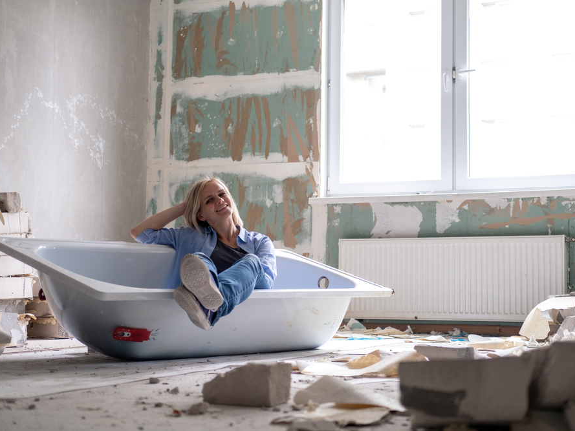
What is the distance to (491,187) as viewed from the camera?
12.5 ft

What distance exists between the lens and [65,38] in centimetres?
377

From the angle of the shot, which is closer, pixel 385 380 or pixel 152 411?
pixel 152 411

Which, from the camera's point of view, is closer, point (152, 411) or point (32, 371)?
point (152, 411)

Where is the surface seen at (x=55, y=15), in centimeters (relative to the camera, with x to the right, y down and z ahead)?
(-142, -122, 369)

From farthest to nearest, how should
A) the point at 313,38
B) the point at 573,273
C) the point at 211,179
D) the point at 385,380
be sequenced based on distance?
the point at 313,38, the point at 573,273, the point at 211,179, the point at 385,380

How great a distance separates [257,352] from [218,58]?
271 cm

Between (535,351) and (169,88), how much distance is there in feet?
13.0

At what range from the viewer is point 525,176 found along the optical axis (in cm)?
374

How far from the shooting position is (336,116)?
4.22m

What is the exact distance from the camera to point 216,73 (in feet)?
14.7

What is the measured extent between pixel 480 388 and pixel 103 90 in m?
3.67

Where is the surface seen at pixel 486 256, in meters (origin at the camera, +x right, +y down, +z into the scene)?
(1.19, 0.25, 3.59)

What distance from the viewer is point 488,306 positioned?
3.59 meters

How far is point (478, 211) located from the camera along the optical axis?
3.72 m

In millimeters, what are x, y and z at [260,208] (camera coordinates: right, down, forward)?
(-192, -50, 4264)

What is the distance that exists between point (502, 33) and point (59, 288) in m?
3.17

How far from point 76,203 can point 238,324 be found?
2.02 m

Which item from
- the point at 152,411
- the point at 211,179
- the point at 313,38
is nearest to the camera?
the point at 152,411

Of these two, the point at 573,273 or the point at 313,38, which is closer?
the point at 573,273

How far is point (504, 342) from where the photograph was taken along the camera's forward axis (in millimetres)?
2490

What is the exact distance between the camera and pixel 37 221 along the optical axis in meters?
3.54

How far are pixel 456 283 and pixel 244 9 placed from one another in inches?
98.3
